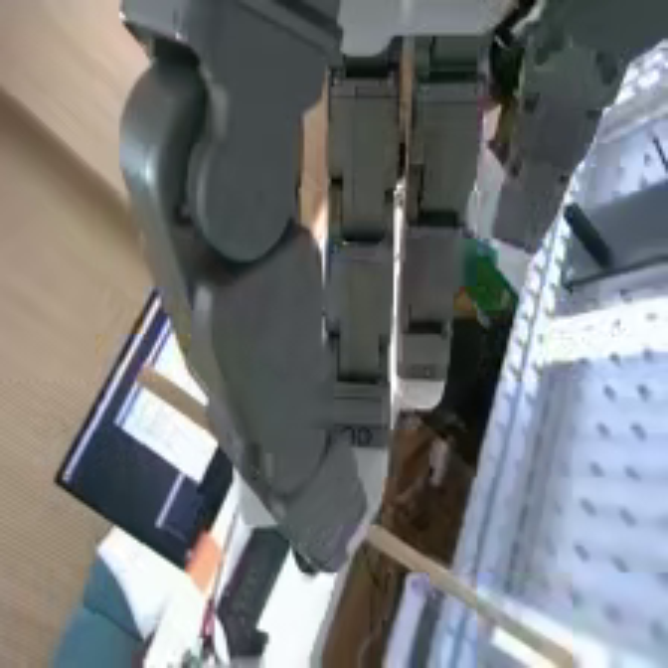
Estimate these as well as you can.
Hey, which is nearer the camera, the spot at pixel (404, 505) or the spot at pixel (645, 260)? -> The spot at pixel (645, 260)
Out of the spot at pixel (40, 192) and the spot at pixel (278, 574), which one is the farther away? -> The spot at pixel (40, 192)
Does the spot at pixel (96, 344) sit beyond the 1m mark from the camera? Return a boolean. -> True
